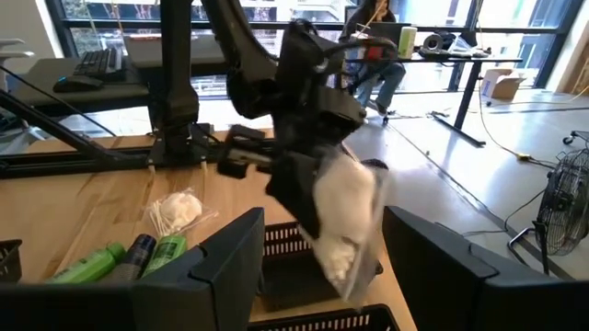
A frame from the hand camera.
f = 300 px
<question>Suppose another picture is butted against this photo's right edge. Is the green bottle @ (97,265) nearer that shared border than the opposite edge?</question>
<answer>No</answer>
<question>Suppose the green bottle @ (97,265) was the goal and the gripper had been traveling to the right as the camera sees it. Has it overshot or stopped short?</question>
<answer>Overshot</answer>
